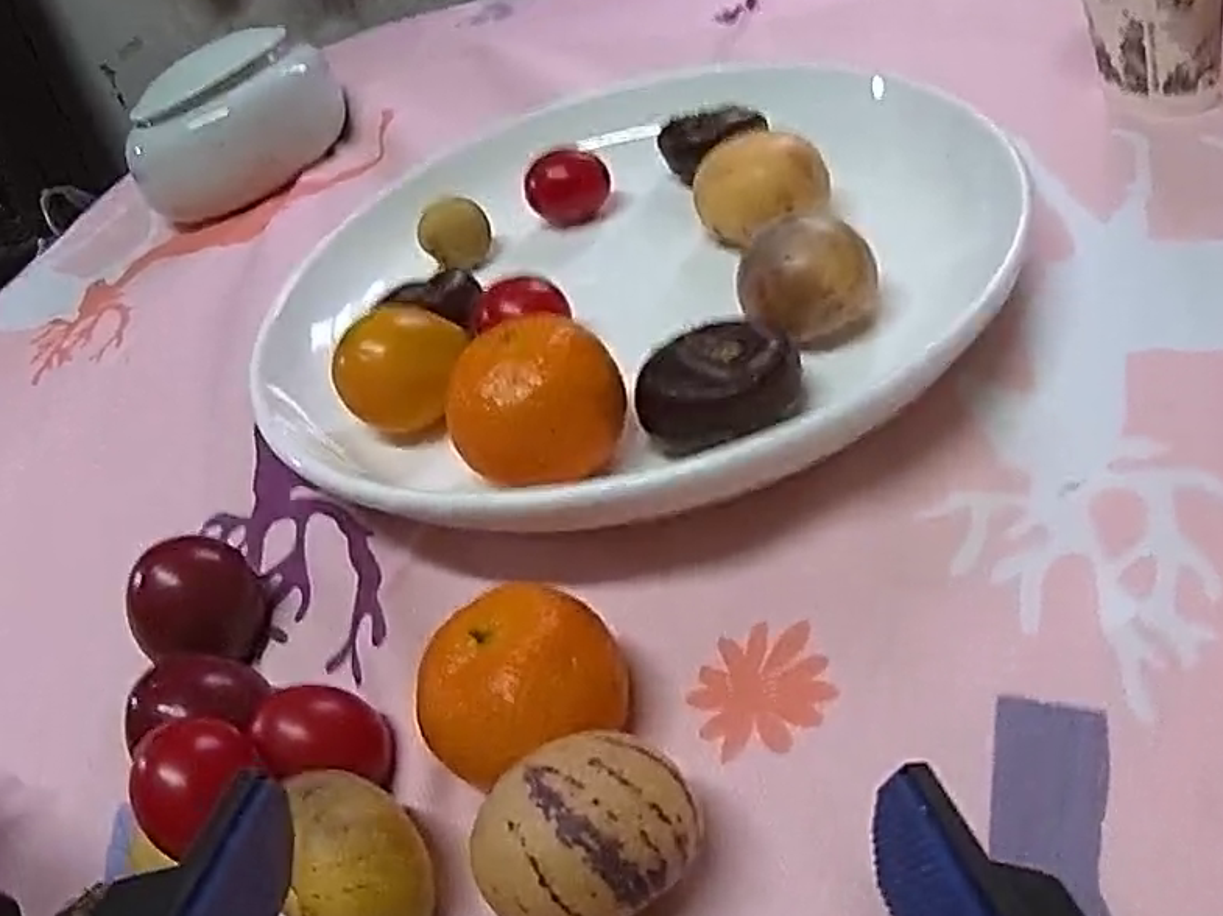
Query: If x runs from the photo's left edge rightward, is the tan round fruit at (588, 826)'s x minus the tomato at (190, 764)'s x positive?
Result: yes
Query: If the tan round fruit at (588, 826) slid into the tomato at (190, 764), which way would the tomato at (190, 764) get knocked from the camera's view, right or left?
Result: left
